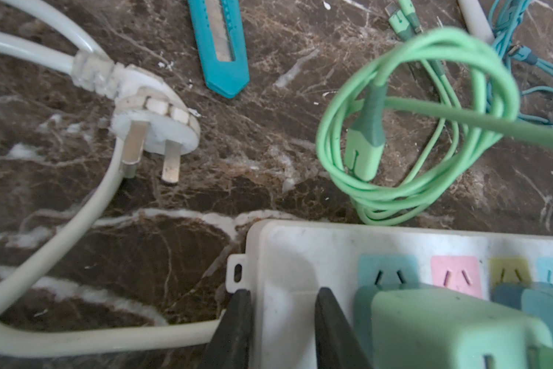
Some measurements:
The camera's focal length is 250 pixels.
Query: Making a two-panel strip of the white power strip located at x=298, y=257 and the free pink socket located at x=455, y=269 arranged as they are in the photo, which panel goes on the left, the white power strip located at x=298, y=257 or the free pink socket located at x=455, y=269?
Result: the white power strip
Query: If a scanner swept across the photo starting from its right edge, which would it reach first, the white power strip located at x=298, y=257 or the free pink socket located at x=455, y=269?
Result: the free pink socket
